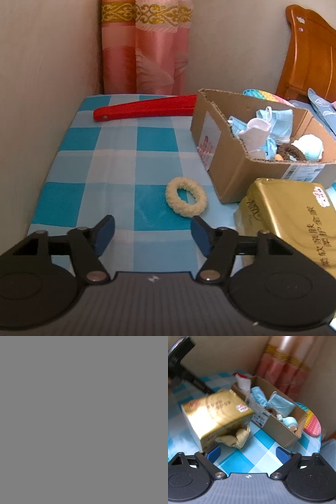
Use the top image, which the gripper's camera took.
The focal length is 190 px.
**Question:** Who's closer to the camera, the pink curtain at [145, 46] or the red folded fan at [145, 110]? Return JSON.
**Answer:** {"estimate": "red folded fan"}

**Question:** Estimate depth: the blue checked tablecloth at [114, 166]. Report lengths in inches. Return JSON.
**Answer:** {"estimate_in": 8.8}

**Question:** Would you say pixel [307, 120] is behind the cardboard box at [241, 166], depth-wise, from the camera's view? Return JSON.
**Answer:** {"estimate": true}

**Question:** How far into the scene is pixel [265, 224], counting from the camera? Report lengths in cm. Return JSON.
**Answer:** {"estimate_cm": 12.7}

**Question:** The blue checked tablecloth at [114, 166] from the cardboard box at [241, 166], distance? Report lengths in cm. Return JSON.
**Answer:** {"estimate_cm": 14.2}

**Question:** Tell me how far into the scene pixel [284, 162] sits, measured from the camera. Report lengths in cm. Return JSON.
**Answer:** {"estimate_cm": 16.0}

